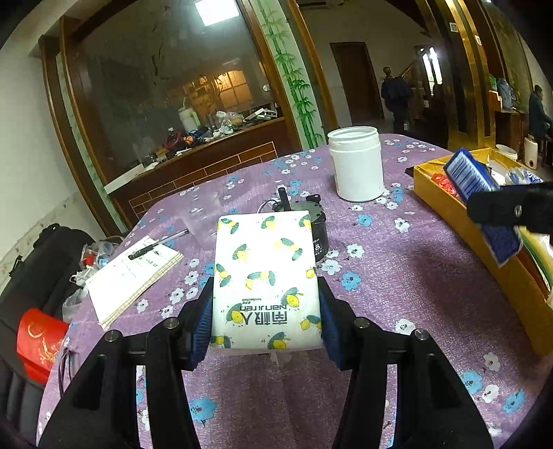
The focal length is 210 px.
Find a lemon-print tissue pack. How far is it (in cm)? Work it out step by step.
Pixel: (265, 292)
Opposite edges: (213, 286), (316, 279)
Size in the image = sqrt((316 - 213)^2 + (286 - 279)^2) = 103 px
Physical size: about 4.9 cm
Depth = focal length * physical size / size in the image = 210 * 4.9 / 103 = 10.0 cm
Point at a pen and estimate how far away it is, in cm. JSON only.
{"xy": [148, 248], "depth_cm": 37.7}
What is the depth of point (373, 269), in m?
0.195
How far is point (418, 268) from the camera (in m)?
0.171
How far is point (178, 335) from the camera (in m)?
0.071
